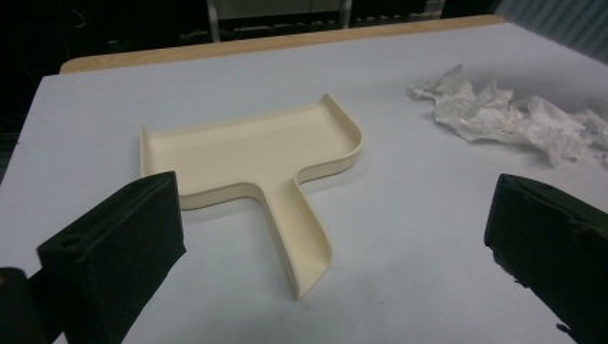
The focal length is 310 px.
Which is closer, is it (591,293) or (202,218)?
(591,293)

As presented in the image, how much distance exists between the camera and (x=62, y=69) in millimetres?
409

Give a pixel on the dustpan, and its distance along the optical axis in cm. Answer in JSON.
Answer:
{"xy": [251, 156], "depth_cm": 26.1}

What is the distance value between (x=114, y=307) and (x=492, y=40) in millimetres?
594

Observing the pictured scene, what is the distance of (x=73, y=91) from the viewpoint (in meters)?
0.330

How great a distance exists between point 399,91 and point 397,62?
81mm

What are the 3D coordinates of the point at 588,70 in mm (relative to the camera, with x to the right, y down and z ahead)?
(386, -138, 419)

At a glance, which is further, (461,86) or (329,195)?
(461,86)

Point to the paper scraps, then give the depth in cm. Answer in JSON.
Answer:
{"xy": [502, 119], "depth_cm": 31.3}

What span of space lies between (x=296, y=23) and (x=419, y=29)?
1.714 meters

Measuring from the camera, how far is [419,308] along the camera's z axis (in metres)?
0.175

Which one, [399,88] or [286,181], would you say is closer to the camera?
[286,181]

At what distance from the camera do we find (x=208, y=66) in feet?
1.251

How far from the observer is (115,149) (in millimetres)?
265

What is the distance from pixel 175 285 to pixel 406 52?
16.31 inches

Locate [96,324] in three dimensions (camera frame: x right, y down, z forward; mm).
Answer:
(-40, 30, 60)

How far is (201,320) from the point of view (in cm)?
16.6

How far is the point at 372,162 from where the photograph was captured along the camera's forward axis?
26.3 centimetres

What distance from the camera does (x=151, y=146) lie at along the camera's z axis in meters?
0.262
